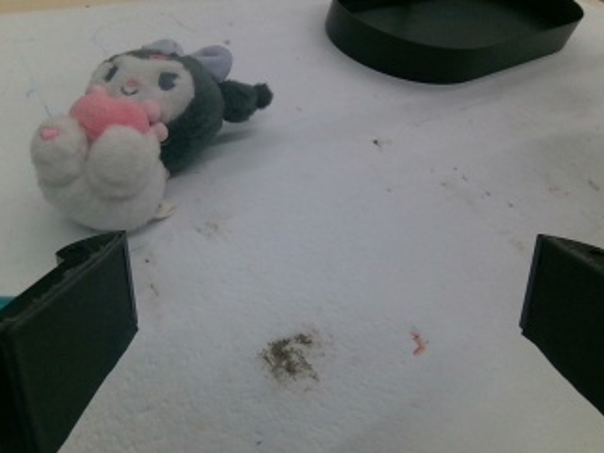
the spot at column 474, row 182 camera depth = 259 millimeters
lens-to-black-and-white plush toy seen at column 133, row 133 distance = 161 millimeters
distance the black-and-white plush toy seen at column 133, row 133 to the spot at column 380, row 106 = 192 millimeters
distance from camera to the spot at column 380, row 106 = 299 millimeters
